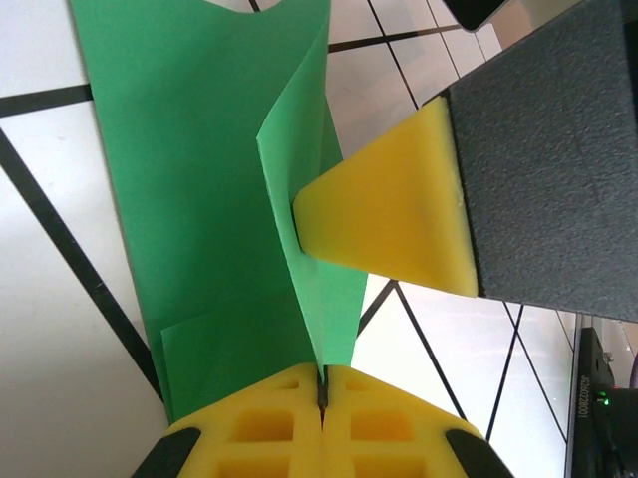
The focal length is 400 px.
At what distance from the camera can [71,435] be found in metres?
0.07

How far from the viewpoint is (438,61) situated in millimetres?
276

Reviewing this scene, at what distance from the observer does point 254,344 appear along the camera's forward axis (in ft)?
0.35

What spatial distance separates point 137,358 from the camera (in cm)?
8.7

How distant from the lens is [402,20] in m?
0.25

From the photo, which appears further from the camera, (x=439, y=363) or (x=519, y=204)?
(x=439, y=363)

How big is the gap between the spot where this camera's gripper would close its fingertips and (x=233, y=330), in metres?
0.03

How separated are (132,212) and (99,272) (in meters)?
0.02

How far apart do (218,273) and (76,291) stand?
0.03 meters

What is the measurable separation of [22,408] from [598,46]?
11.7 centimetres

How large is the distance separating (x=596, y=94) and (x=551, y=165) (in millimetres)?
13

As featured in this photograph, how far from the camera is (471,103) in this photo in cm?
6.5

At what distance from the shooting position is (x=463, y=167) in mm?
66

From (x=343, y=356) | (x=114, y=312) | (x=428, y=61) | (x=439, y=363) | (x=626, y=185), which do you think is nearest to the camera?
(x=626, y=185)

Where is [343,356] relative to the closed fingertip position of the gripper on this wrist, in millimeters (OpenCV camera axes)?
(7, 5, 40)

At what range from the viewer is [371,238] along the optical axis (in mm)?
77

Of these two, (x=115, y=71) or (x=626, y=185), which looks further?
(x=115, y=71)

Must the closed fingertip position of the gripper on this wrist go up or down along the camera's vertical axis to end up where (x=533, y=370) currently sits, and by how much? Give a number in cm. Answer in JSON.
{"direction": "down", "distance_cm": 5.4}

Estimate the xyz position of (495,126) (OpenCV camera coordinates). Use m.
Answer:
(0.030, -0.019, 0.065)

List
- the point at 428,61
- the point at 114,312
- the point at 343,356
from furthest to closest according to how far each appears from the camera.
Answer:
1. the point at 428,61
2. the point at 343,356
3. the point at 114,312

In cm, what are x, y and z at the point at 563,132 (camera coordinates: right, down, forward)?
(4.1, -1.8, 6.4)

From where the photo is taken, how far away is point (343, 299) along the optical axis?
0.14 m

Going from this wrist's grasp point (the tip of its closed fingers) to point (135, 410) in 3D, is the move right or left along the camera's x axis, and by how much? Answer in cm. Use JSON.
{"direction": "left", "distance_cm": 4.1}

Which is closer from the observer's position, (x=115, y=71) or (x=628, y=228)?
(x=628, y=228)

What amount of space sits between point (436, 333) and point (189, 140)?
0.450 ft

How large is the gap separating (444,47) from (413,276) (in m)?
0.28

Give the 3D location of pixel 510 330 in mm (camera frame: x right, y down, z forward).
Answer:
(125, 58, 254)
